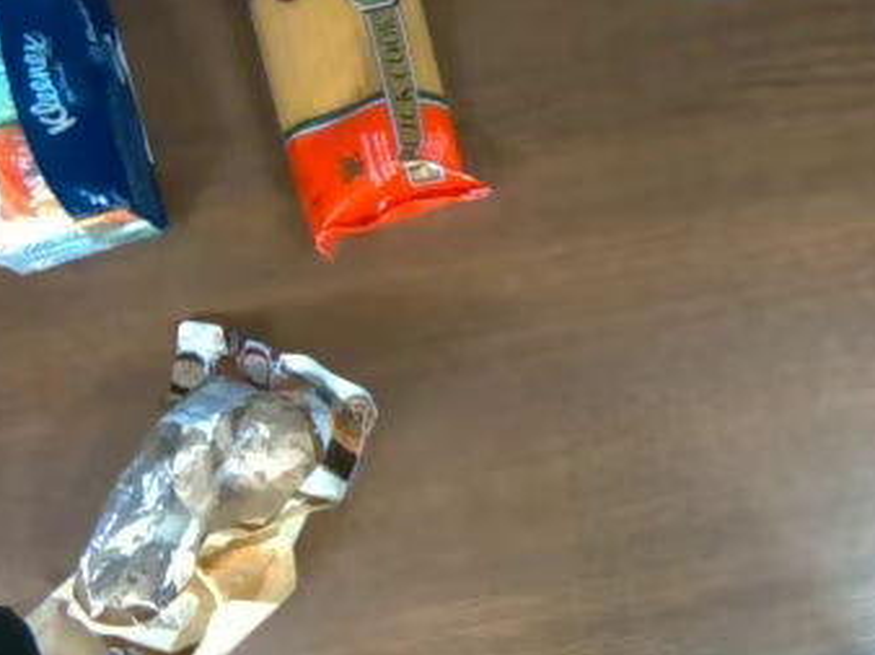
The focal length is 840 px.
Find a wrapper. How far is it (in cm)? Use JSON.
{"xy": [247, 456], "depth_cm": 36.3}
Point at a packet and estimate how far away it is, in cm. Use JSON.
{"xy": [53, 187], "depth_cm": 35.7}
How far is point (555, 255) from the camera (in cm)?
43.5
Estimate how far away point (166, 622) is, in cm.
36.0
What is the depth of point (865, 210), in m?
0.451
